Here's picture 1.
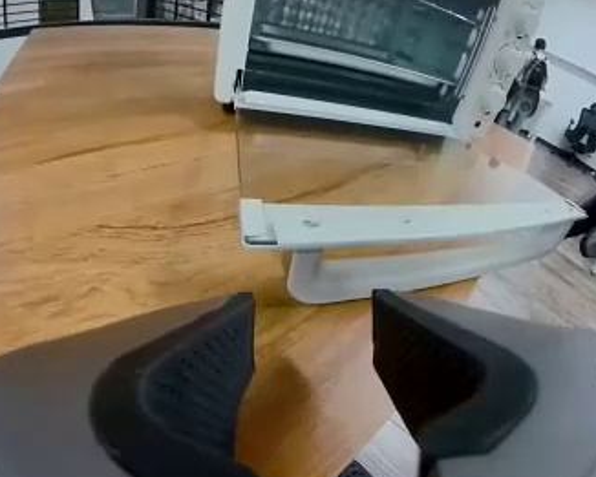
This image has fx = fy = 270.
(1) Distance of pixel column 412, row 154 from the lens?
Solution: 323 millimetres
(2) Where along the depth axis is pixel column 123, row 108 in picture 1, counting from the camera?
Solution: 258 millimetres
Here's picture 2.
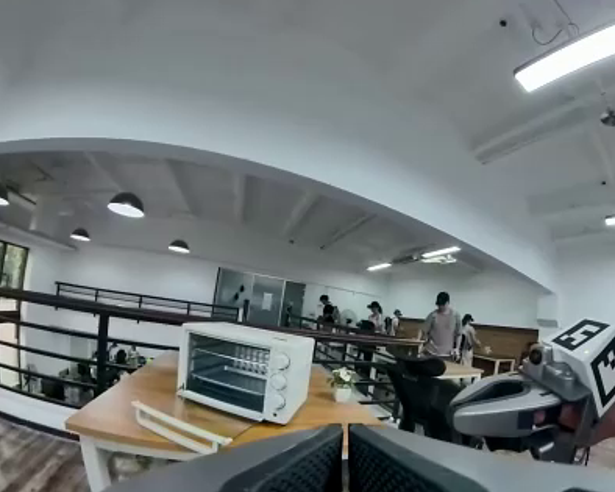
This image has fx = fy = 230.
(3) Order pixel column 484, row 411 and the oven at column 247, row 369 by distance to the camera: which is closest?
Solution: pixel column 484, row 411
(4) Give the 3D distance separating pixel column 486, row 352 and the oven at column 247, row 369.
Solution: 4879 millimetres
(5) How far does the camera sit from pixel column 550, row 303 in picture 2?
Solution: 2761 millimetres
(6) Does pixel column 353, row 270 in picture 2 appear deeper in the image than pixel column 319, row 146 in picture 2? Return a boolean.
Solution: true
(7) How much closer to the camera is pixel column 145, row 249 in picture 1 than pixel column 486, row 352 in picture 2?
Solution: 3377 millimetres
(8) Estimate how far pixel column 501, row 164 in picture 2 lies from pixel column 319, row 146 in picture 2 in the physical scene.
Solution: 2522 millimetres
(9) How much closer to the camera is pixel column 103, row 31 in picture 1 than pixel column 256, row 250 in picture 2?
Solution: 5293 millimetres
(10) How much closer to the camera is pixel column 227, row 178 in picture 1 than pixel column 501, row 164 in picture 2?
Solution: 2369 millimetres
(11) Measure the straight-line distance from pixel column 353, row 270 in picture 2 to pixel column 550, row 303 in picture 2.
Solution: 4182 millimetres
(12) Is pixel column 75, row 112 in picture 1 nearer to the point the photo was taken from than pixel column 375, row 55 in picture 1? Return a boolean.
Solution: true
